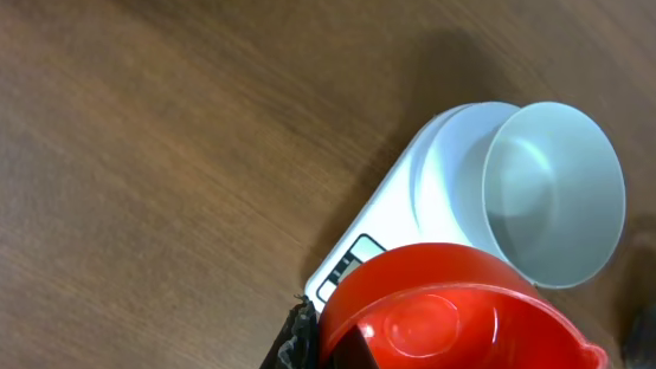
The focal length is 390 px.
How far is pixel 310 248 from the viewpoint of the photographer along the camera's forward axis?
0.916ft

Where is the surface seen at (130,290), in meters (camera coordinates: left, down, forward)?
(0.125, 0.067, 0.241)

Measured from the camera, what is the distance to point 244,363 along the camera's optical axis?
0.848ft

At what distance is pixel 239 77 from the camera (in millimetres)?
274

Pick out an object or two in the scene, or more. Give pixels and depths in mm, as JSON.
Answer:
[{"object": "red scoop", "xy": [448, 321], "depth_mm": 100}]

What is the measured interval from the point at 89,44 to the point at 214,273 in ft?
0.555

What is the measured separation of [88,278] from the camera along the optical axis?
0.770 ft

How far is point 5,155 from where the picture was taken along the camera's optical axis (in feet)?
0.746

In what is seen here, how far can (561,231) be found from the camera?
28.3 centimetres

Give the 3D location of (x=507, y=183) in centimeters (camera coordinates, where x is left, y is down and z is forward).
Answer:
(-13.5, 0.0, 28.7)

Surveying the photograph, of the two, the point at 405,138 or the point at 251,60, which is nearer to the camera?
the point at 251,60

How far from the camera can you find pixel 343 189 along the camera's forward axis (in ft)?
0.955

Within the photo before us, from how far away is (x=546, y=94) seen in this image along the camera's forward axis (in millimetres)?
363

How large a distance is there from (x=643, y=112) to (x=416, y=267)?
0.461 m

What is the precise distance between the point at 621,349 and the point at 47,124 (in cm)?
51.4

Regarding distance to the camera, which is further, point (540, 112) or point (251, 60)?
point (251, 60)

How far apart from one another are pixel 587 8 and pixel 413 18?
209mm
